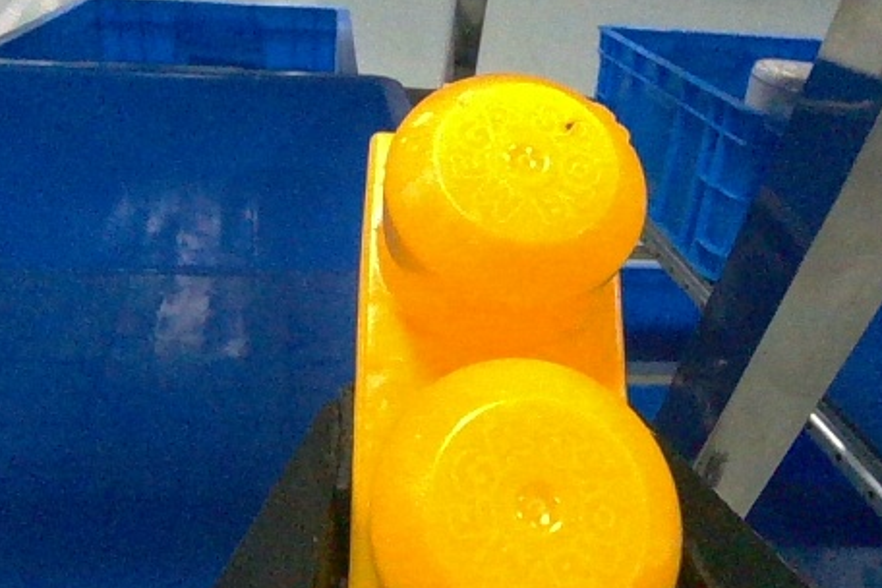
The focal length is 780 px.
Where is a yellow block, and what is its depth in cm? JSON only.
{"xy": [513, 552], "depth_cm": 6.2}
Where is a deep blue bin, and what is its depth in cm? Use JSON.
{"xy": [105, 29], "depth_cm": 95.1}
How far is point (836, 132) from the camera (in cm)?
22.6
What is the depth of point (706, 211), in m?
0.706
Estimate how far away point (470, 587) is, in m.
0.061
